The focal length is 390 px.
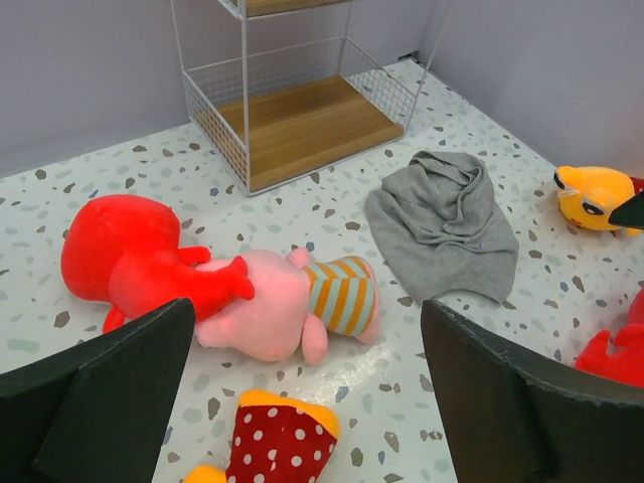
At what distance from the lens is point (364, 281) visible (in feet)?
1.319

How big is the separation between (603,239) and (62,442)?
71.0cm

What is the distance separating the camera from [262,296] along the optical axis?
1.198 ft

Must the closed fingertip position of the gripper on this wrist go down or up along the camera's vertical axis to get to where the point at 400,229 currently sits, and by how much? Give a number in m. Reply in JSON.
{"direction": "up", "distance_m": 0.045}

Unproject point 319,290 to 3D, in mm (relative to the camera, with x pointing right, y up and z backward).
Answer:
(-9, -45, -391)

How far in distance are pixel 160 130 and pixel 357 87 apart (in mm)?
370

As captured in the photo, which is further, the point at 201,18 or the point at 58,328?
the point at 201,18

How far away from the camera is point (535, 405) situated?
7.0cm

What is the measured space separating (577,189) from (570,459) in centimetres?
60.5

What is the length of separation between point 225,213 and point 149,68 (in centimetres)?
23.3

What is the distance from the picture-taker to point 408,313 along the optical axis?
0.475m

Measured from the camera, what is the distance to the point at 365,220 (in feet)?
1.812

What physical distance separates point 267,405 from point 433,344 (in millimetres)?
238

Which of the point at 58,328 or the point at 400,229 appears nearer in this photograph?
the point at 58,328

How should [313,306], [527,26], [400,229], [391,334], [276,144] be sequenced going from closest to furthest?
[313,306]
[391,334]
[400,229]
[276,144]
[527,26]

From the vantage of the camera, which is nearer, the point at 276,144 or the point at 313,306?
the point at 313,306

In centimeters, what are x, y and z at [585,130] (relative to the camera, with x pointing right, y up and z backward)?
(45.1, 20.1, -68.1)

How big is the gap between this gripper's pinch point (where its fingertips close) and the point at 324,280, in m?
0.248

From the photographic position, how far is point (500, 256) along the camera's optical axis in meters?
0.516

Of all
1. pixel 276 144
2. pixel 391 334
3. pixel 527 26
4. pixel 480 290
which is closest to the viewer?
pixel 391 334

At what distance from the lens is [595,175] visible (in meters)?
0.559

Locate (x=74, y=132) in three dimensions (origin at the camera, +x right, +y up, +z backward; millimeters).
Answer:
(-354, 157, -542)

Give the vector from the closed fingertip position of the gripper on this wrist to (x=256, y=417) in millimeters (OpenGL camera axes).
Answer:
(-52, -119, -175)

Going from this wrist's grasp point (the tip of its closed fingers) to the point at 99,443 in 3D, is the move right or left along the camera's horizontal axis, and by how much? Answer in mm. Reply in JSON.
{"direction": "left", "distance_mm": 42}

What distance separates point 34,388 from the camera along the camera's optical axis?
0.223ft

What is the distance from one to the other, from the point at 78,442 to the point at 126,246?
32.2 centimetres

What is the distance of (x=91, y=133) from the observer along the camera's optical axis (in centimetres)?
55.6
